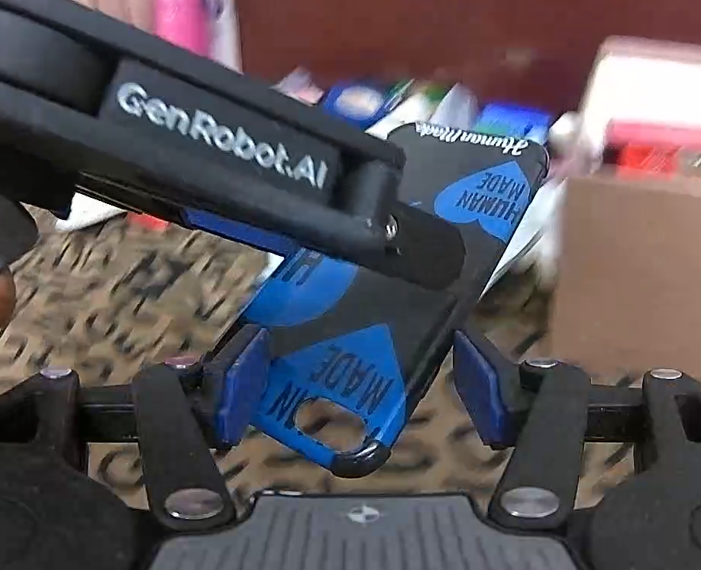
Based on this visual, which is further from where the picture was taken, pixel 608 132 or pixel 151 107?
pixel 608 132

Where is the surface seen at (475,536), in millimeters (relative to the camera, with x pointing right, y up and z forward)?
(13, -28, 57)

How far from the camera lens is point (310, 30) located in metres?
0.55

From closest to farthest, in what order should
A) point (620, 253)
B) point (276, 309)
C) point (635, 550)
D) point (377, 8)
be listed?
point (635, 550) → point (276, 309) → point (620, 253) → point (377, 8)

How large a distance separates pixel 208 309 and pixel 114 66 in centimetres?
29.7

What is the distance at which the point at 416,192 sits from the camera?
0.18m

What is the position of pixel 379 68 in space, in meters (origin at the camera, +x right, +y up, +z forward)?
(0.029, 0.212, 0.533)

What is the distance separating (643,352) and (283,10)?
19.01 inches

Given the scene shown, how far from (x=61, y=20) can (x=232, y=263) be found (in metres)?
0.34

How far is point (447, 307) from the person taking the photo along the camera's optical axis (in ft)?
0.47

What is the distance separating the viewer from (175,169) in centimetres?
7.8

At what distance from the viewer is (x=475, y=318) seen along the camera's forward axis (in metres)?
0.34

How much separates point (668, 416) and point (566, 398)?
1.7cm

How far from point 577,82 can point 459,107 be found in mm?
131

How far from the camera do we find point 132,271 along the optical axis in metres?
0.40

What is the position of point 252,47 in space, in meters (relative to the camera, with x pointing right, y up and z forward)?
(-0.111, 0.261, 0.588)

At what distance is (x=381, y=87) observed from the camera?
52.3 cm

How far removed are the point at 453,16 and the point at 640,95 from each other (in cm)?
18.3

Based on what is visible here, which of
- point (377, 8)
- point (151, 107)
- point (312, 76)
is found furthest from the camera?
point (312, 76)

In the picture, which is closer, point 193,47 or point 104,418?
point 104,418

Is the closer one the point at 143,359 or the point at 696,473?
the point at 696,473

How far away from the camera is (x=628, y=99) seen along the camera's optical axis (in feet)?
1.39

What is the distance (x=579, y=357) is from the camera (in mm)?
289
